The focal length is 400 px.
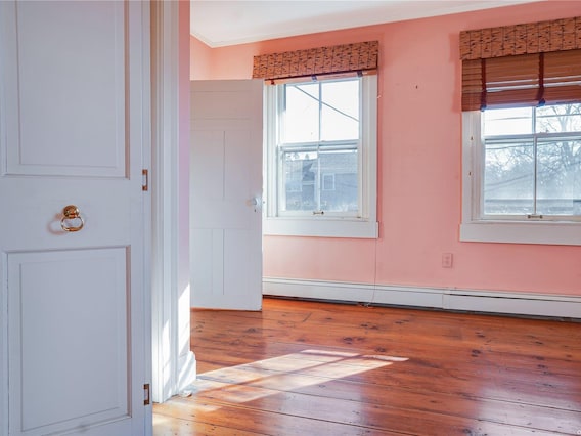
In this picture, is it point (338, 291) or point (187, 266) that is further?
point (338, 291)

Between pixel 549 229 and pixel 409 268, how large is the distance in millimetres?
1070

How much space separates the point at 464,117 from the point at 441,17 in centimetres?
84

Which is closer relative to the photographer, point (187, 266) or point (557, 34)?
point (187, 266)

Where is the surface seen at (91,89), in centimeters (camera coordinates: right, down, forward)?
(-67, -44, 134)

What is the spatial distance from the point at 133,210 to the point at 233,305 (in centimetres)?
202

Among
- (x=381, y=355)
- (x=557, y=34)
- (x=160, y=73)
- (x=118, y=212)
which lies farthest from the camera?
(x=557, y=34)

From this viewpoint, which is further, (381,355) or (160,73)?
(381,355)

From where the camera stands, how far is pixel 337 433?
1.54m

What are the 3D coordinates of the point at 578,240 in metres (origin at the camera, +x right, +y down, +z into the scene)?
(2.14, 0.16, 2.97)

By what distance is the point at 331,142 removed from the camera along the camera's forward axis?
11.7 feet

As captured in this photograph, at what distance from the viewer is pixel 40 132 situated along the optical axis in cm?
125

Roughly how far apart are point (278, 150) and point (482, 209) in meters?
1.82

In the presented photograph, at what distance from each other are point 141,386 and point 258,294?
1829mm

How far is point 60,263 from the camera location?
130cm

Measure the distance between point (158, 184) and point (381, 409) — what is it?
136 cm

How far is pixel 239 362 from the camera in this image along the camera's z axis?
7.30 ft

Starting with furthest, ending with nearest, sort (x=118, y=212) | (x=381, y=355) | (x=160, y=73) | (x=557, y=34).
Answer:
(x=557, y=34)
(x=381, y=355)
(x=160, y=73)
(x=118, y=212)

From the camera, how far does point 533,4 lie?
3039mm

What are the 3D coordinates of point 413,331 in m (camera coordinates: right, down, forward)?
(0.86, 0.79, 2.77)

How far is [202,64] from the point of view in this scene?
373 cm

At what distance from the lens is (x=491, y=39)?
3.08 m

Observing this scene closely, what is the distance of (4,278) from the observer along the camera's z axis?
3.95ft
